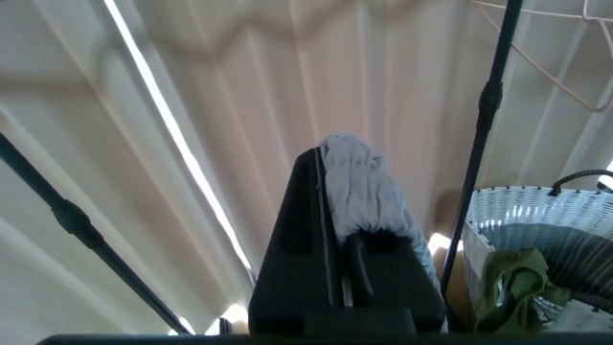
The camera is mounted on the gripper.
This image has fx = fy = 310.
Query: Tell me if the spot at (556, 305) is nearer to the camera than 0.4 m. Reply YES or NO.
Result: NO
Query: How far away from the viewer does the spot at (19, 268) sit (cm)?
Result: 77.5 cm or so.
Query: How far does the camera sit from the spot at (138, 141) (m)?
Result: Looks like 0.655 m.
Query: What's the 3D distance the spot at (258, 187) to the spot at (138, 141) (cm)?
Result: Close to 29.7 cm.
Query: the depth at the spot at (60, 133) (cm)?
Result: About 54.9 cm from the camera.
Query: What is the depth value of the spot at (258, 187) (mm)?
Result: Looks like 816 mm.
